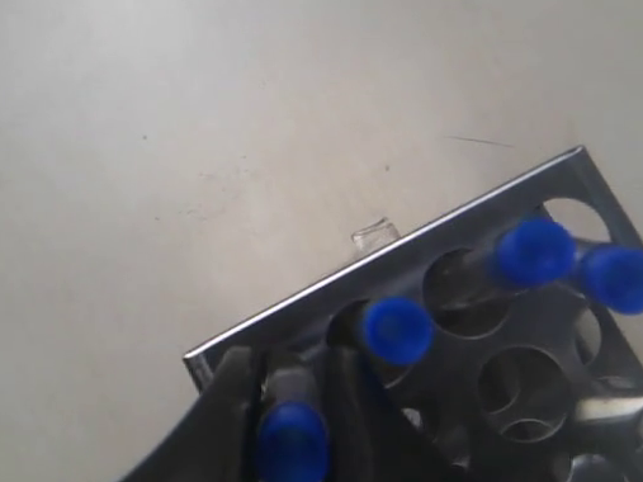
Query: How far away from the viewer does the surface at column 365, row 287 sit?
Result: 14.6 centimeters
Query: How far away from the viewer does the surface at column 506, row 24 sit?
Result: 24.6 centimeters
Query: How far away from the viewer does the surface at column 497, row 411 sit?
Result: 15.0 centimeters
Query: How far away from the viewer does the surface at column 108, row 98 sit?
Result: 24.5 centimeters
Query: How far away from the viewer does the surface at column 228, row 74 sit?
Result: 24.5 centimeters
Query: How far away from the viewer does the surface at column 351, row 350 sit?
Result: 11.6 centimeters
